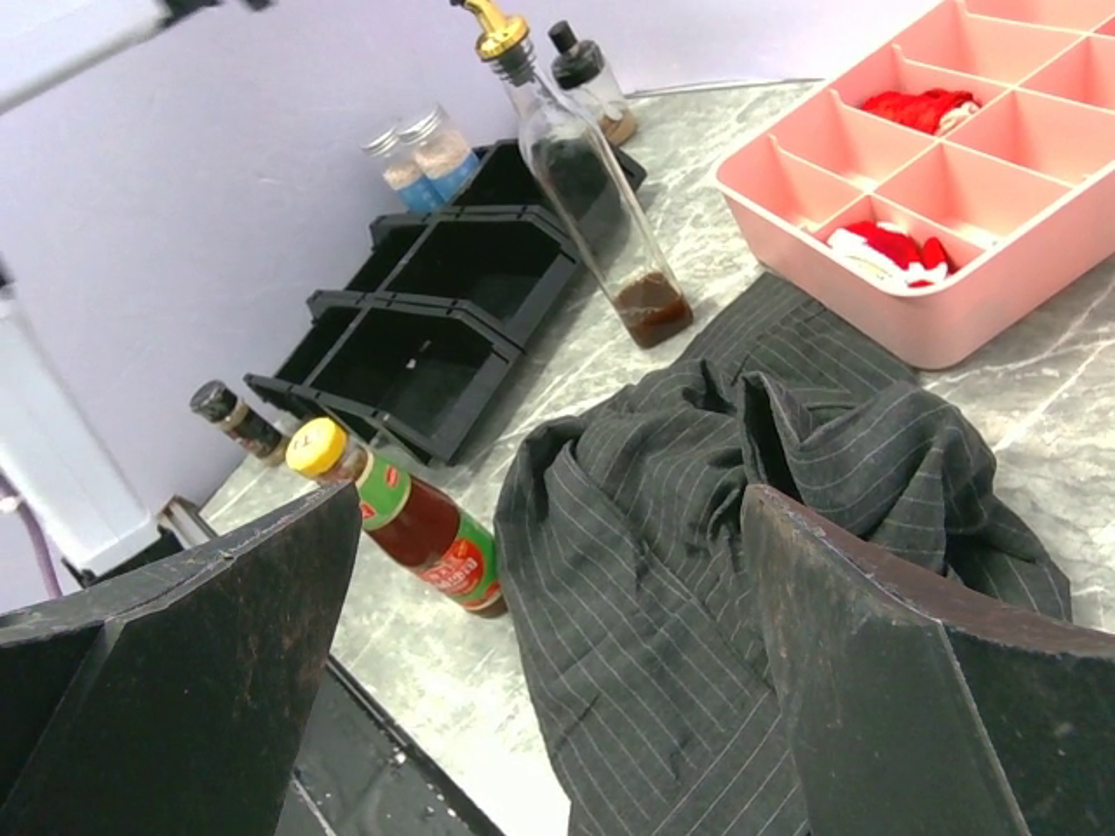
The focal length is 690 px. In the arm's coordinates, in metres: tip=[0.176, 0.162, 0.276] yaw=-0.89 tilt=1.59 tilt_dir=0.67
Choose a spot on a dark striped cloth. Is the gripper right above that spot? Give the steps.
Dark striped cloth: pixel (617, 518)
Spot straight below the gripper: (834, 779)
Gap right in the image ≈ -0.087 m
Gap up in the image ≈ 0.148 m
Image right, in the arm's axes = (cos(yaw), sin(yaw)) = (cos(-0.89), sin(-0.89)) = (0.629, -0.777)
Image up, in the arm's axes = (-sin(yaw), cos(yaw)) = (0.777, 0.629)
Move = gap right × image right + gap up × image up = -0.087 × (0.629, -0.777) + 0.148 × (0.777, 0.629) = (0.060, 0.161) m
Goal = tip + move = (0.176, 0.162) + (0.060, 0.161) = (0.236, 0.323) m
Length of the move = √(0.060² + 0.161²) = 0.172 m
Lined up (within 0.02 m)? 0.172 ≥ 0.02, so no
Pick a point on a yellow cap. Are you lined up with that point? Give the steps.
Yellow cap: pixel (316, 448)
Spot straight below the gripper: (834, 779)
Gap right in the image ≈ -0.197 m
Gap up in the image ≈ 0.143 m
Image right, in the arm's axes = (cos(yaw), sin(yaw)) = (cos(-0.89), sin(-0.89)) = (0.629, -0.777)
Image up, in the arm's axes = (-sin(yaw), cos(yaw)) = (0.777, 0.629)
Move = gap right × image right + gap up × image up = -0.197 × (0.629, -0.777) + 0.143 × (0.777, 0.629) = (-0.013, 0.243) m
Goal = tip + move = (0.176, 0.162) + (-0.013, 0.243) = (0.163, 0.405) m
Length of the move = √((-0.013)² + 0.243²) = 0.243 m
Lined up (within 0.02 m)? 0.243 ≥ 0.02, so no
